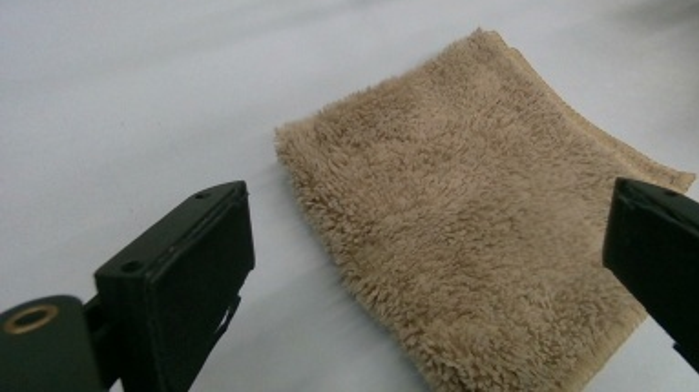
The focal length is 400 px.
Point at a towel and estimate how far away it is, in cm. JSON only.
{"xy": [475, 219], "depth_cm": 14.3}
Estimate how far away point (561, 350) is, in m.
0.122
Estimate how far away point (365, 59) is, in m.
0.199
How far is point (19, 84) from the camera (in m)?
0.162
